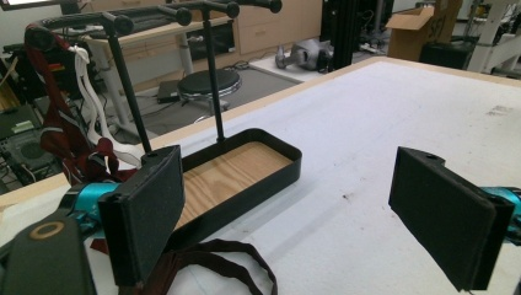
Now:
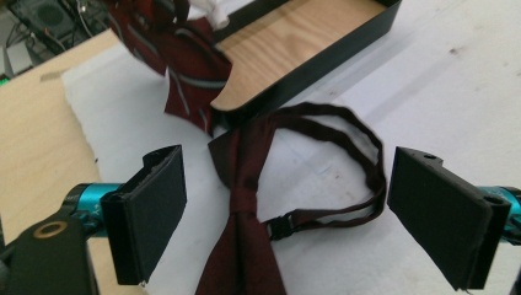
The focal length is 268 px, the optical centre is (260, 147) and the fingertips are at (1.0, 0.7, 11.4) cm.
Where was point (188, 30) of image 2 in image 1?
[113, 180]
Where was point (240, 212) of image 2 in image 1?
out of view
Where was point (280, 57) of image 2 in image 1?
[205, 199]
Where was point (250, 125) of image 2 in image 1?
[160, 260]
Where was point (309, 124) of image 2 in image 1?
[218, 261]
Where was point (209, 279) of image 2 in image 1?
out of view
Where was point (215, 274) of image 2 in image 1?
out of view
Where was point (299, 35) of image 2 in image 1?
[224, 181]
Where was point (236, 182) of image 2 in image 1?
out of view
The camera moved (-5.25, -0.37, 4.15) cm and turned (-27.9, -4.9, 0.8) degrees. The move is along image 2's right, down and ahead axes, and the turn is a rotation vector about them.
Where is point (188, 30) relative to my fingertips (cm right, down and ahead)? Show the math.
Match in image 1: (113, 180)
Lens distortion: small
Without the rotation = (113, 180) rotated by (27.9, 4.9, -0.8) degrees = (134, 48)
Shift in x = 134 - 188 = -54 px
Pixels from centre = 134 - 260 = -126 px
Depth = (focal length * move right - pixels from centre * move ahead) / shift = (268 * (-5.25) - (-126) * 4.15) / (-54) = (-1407 - (-522.9)) / (-54) = -884.1 / (-54) = 16.4 cm
Right of the camera = (x - centre x) * depth / focal length = (188 - 260) * 16.4 / 268 = -4.4 cm
Down from the camera = (y - centre y) * depth / focal length = (30 - 147) * 16.4 / 268 = -7.2 cm
From the fingertips = (right, down, depth) - fingertips = (-4.4, -7.2, 16.4) - (1.0, 0.7, 11.4) = (-5.4, -7.9, 5.0) cm
Would the fingertips close on that exact spot? no
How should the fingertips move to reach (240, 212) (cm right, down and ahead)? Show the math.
Match in image 1: out of view, so can't triangulate
Estimated depth ~ 16.0 cm
Right of the camera = (x - centre x) * depth / focal length = (240 - 260) * 16.0 / 268 = -1.2 cm
Down from the camera = (y - centre y) * depth / focal length = (212 - 147) * 16.0 / 268 = 3.9 cm
From the fingertips = (right, down, depth) - fingertips = (-1.2, 3.9, 16.0) - (1.0, 0.7, 11.4) = (-2.2, 3.2, 4.6) cm
Would the fingertips close on that exact spot? no
